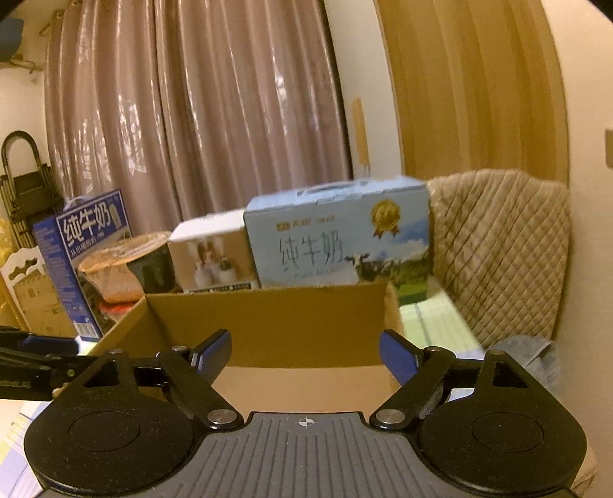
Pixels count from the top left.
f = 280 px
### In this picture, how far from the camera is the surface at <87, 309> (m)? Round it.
About 0.44 m from the camera.

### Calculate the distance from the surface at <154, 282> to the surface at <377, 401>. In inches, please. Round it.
About 15 in, straight-line.

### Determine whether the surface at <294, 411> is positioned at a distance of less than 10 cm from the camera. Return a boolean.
false

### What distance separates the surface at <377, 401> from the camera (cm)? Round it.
About 30 cm.

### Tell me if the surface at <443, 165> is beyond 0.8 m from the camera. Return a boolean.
false

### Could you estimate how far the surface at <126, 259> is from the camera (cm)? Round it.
It's roughly 38 cm from the lens.

